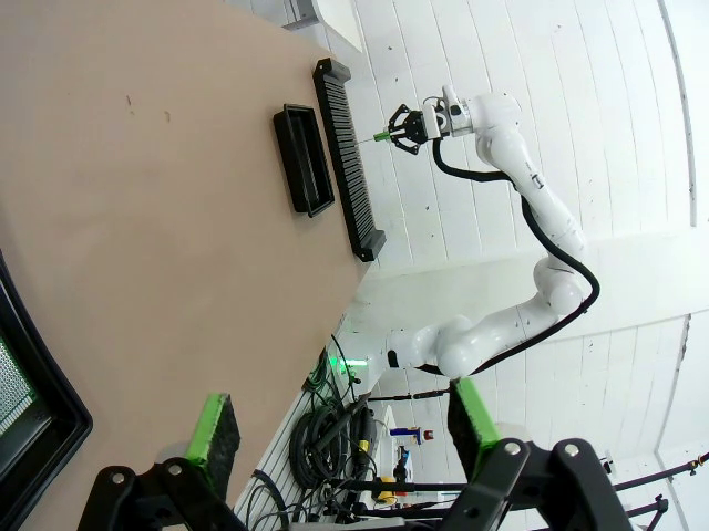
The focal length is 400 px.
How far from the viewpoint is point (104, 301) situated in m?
0.269

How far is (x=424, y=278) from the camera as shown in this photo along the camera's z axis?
7.015ft

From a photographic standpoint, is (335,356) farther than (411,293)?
No

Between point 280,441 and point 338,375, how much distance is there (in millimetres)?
324

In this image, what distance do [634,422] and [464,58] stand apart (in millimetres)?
2526

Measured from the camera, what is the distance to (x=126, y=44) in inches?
11.71

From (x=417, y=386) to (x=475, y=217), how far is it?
106.3cm

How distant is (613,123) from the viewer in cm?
167.7

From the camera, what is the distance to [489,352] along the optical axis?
1.009m

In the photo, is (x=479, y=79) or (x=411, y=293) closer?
(x=479, y=79)

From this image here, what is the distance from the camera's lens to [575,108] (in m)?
1.713

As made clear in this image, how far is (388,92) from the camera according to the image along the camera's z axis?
6.312 feet

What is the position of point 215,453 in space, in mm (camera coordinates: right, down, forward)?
(-41, 54, 104)

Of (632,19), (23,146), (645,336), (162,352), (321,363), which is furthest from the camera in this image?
(645,336)

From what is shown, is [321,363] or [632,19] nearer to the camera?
[321,363]

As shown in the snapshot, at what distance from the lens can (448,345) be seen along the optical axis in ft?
3.342

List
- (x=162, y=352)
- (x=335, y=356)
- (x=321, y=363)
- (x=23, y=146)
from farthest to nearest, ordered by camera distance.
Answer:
1. (x=335, y=356)
2. (x=321, y=363)
3. (x=162, y=352)
4. (x=23, y=146)

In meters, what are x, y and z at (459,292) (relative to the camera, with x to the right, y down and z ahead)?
(0.563, 0.124, 2.106)

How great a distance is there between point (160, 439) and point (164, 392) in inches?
1.71

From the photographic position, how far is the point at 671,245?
1.679 m

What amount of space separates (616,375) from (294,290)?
232.3cm

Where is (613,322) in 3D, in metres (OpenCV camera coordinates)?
(1.446, 0.296, 1.903)

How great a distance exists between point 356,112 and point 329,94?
123.8 centimetres
